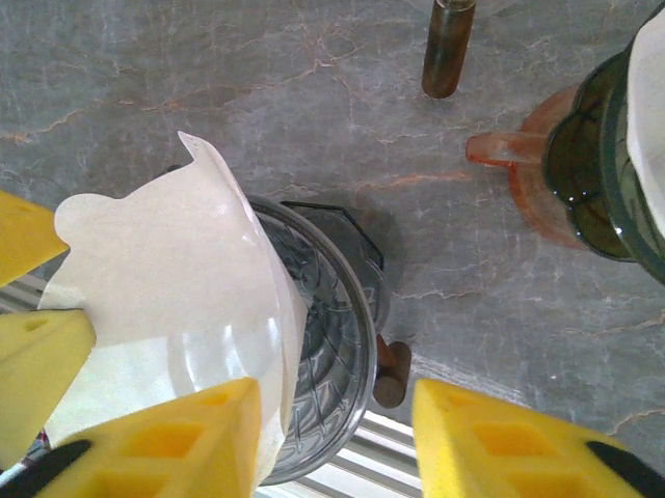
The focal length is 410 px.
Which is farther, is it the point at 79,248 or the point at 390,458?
the point at 390,458

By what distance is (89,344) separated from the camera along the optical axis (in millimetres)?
126

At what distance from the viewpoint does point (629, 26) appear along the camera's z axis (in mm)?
248

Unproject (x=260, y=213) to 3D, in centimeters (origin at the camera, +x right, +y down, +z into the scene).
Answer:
(-2.6, -1.1, 13.9)

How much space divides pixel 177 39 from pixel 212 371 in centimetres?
28.9

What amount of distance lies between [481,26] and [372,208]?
0.140 meters

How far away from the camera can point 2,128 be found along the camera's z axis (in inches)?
14.46

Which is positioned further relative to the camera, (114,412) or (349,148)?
(349,148)

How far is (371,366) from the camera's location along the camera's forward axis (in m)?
0.132

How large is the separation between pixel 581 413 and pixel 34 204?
1.123 feet

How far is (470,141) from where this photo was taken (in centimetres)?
23.2

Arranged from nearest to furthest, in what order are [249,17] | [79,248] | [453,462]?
[453,462]
[79,248]
[249,17]

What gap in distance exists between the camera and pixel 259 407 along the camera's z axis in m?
0.090

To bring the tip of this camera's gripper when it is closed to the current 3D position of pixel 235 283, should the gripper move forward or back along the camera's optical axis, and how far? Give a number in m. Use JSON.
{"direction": "forward", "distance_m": 0.033}

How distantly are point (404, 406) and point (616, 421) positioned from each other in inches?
5.65

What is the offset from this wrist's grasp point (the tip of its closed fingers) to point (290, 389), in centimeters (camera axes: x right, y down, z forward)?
(-1.4, 0.7, 2.5)

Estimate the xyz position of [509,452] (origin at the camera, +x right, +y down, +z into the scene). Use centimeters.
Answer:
(3.1, 3.7, 7.2)

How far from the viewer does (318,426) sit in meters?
0.146

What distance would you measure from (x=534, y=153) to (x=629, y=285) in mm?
132

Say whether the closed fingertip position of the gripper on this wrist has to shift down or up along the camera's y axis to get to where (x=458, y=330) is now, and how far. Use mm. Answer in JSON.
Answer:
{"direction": "down", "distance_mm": 26}

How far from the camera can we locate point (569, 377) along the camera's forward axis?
0.914 feet

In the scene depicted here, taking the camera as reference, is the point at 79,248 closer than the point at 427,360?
Yes

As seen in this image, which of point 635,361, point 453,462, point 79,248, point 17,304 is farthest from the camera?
point 17,304

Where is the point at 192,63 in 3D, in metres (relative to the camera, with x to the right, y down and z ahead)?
(-0.113, -0.143, 0.317)

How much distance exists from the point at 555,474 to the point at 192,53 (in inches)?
13.72

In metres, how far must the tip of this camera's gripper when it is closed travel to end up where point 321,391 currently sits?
0.059

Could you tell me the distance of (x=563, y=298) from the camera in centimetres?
27.4
